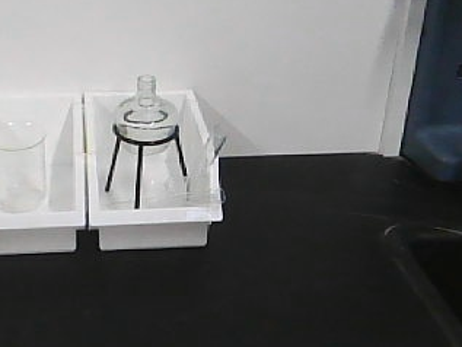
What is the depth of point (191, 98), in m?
1.01
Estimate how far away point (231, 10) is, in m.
0.97
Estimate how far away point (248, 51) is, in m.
1.00
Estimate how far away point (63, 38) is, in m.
0.97
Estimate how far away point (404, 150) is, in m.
1.06
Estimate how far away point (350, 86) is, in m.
1.03
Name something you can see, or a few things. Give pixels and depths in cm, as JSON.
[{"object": "round glass flask", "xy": [145, 124], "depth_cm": 87.5}, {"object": "small glass beaker right bin", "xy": [203, 188], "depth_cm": 84.0}, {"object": "black wire tripod stand", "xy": [140, 145], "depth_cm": 86.7}]
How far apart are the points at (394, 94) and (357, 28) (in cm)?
12.0
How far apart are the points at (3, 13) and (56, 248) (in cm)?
31.7
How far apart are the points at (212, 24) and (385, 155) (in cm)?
34.5
